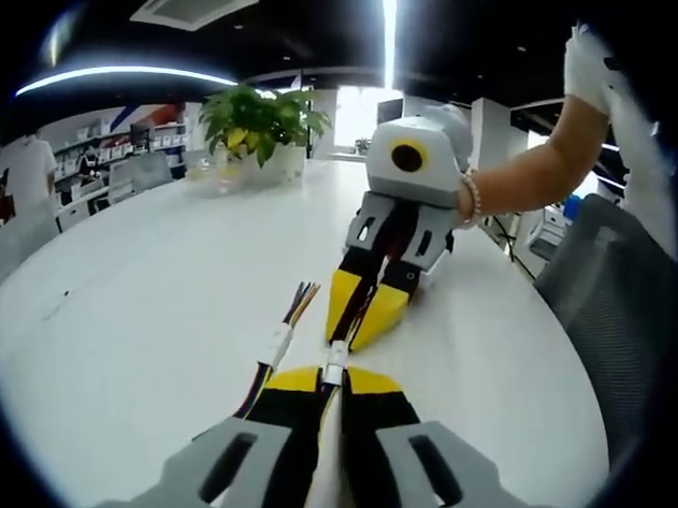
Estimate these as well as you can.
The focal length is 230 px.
please estimate depth for point (257, 313)
Answer:
6.4 inches
Which of the potted plant near (259, 122) or the white JST connector near (334, 372) is the shorter distance from the camera?
Answer:
The white JST connector
Camera distance of the white counter near (145, 296)?
Answer:
6.2 inches
Camera distance of point (307, 73)?
Answer:
154.1 inches
Tell me which of point (331, 391) and point (502, 138) is more distant from the lens.
Answer:
Point (502, 138)
Is distance camera to point (427, 404) smaller than 8 inches?
Answer:
Yes
For this image, determine the depth of point (511, 364).
Answer:
4.7 inches
